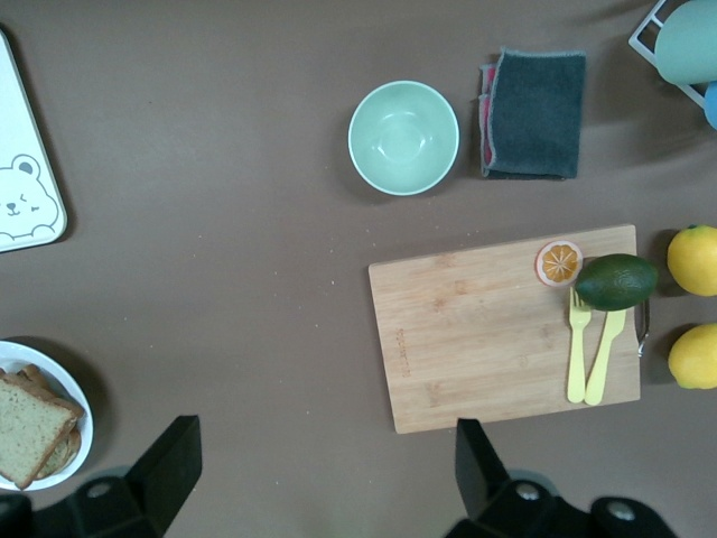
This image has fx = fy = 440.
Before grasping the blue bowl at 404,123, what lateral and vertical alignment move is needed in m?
0.065 m right, 0.189 m up

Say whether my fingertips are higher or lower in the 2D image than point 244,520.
higher

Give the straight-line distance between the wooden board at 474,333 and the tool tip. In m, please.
0.423 m

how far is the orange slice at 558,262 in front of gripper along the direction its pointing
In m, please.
0.369 m

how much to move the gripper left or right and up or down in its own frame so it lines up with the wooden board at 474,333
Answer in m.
0.160 m right, 0.066 m down

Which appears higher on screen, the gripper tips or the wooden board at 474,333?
the wooden board at 474,333

